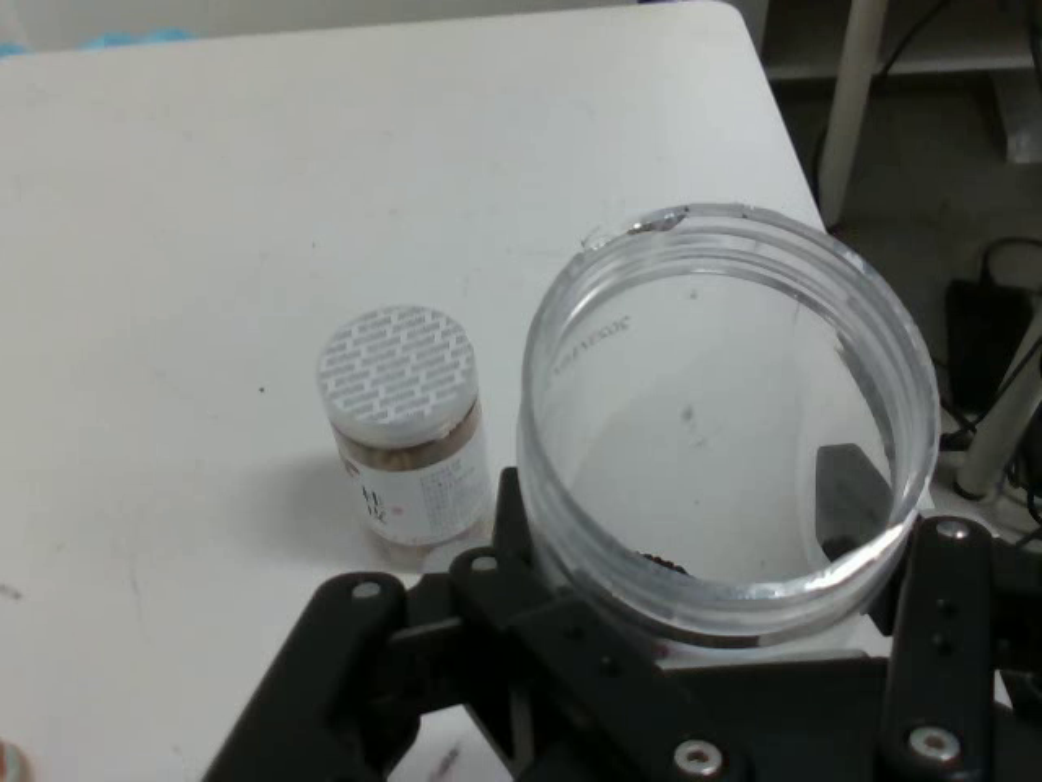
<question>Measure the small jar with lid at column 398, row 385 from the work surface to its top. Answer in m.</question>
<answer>It stands 0.118 meters high.</answer>
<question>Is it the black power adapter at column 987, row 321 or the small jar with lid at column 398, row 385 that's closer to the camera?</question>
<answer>The small jar with lid is closer to the camera.</answer>
